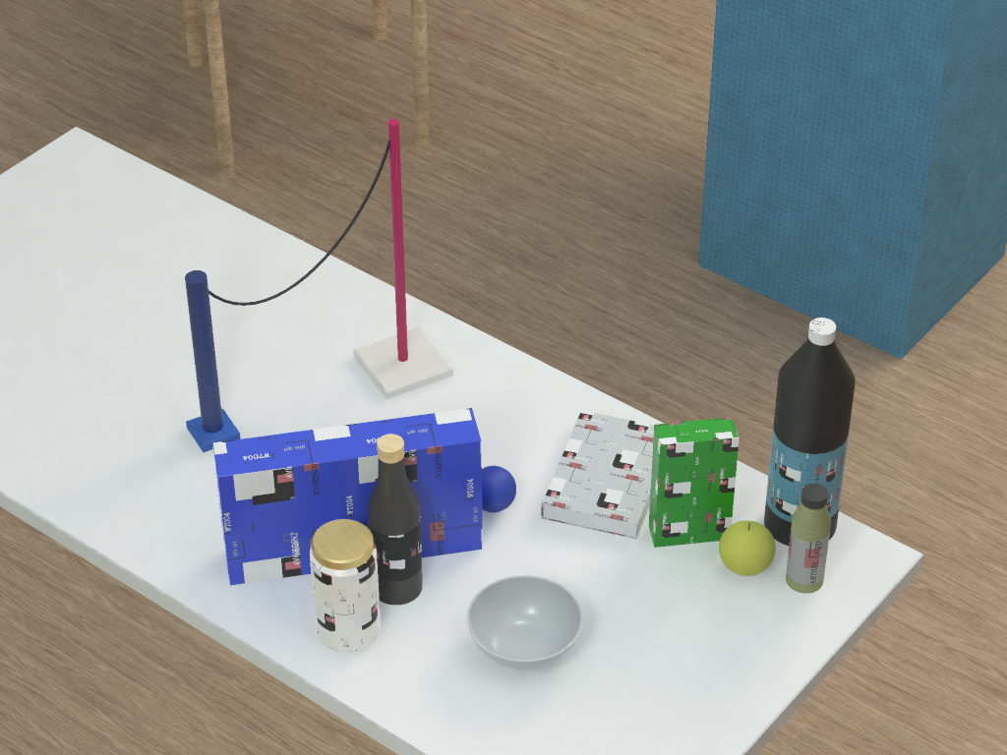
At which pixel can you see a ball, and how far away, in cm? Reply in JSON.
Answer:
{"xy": [497, 489], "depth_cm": 283.8}

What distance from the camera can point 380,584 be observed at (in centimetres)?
274.7

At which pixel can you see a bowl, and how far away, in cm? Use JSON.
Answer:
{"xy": [524, 621], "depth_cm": 273.4}

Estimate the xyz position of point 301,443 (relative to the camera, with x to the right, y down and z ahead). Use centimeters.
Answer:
(-23.2, 7.6, 270.8)

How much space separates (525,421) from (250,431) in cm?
34.9

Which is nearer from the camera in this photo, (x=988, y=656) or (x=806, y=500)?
(x=806, y=500)

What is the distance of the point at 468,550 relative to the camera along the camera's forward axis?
2825mm

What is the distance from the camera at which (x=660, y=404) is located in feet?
13.07

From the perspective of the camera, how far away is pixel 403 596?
9.033ft

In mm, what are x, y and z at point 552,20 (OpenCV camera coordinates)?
(100, -737, 4874)

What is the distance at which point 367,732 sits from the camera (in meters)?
2.65

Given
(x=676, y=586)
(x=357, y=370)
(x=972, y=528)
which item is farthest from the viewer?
(x=972, y=528)

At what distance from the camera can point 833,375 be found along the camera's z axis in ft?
8.76

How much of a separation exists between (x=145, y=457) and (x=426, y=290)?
132.6 centimetres

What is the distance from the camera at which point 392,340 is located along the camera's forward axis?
3.10 meters

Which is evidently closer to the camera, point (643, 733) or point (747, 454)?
point (643, 733)

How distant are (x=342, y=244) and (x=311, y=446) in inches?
64.72

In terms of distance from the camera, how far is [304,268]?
3.23 meters

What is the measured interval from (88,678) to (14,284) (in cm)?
66.1
